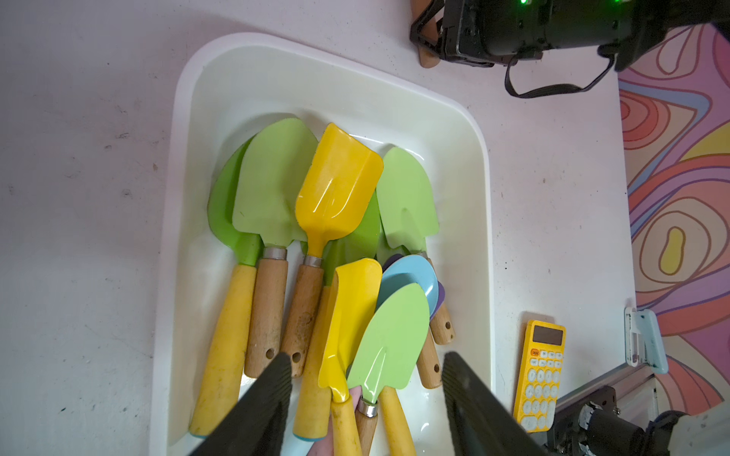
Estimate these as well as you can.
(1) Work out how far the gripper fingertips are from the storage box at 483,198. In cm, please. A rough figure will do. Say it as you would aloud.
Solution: Twenty centimetres
